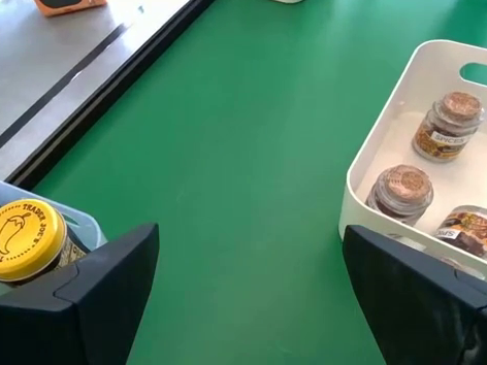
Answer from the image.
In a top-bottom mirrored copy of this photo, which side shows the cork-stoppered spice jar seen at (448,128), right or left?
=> right
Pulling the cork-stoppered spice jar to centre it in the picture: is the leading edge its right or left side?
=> left
